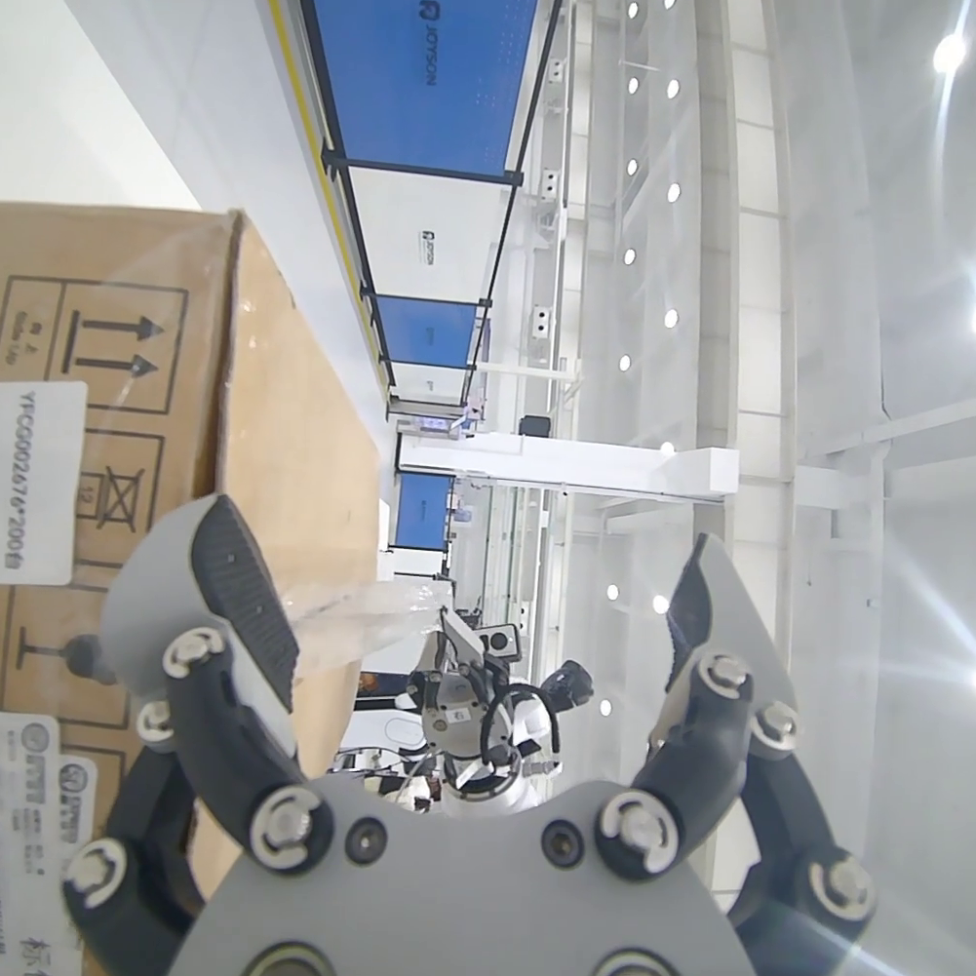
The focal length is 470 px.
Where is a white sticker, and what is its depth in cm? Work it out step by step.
Pixel: (27, 433)
Edges: (14, 584), (32, 382)
Span in pixels = √((32 - 14)² + (584 - 382)²) = 203 px
Actual span ≈ 5.0 cm
Depth = focal length · actual span / span in pixels = 470 · 5.0 / 203 = 11.6 cm
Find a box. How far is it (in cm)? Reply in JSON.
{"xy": [114, 300], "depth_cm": 11.3}
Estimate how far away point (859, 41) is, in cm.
381.4
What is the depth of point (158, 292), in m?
0.11
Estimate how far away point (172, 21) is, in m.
1.17
